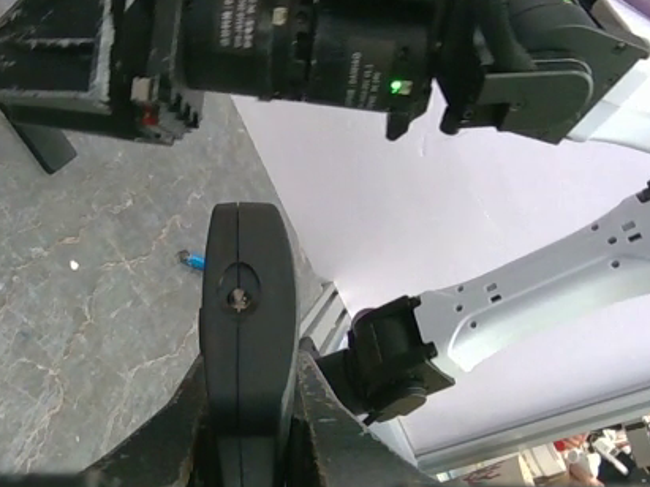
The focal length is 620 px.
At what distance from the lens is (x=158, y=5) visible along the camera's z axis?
9.93 inches

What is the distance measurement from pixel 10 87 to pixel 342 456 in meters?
0.23

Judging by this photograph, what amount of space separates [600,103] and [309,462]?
0.28m

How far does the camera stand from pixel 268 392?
80 millimetres

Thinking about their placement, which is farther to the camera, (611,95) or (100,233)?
(100,233)

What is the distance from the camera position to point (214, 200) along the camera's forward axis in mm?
620

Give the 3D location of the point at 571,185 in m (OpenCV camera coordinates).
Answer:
(0.304, -0.070, 0.806)

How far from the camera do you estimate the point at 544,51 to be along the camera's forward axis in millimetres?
273

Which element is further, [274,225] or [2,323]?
[2,323]

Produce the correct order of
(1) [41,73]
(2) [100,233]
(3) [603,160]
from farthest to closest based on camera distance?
(3) [603,160] → (2) [100,233] → (1) [41,73]

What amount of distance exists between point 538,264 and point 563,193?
361mm

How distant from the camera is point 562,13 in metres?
0.27

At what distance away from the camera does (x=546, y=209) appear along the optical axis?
817mm

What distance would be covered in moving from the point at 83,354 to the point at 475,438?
2.242ft

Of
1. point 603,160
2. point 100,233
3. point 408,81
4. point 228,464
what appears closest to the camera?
point 228,464

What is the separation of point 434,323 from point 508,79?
10.91 inches

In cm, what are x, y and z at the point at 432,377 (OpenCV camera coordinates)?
(8.7, 11.0, 51.2)

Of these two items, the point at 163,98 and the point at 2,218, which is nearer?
the point at 163,98

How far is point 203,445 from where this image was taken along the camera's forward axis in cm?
8.9

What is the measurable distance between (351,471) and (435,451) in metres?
0.88

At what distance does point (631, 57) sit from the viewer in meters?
0.29

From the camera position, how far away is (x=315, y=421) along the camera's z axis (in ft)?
0.32

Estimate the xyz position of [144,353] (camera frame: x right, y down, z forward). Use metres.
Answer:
(-0.120, 0.073, 0.401)
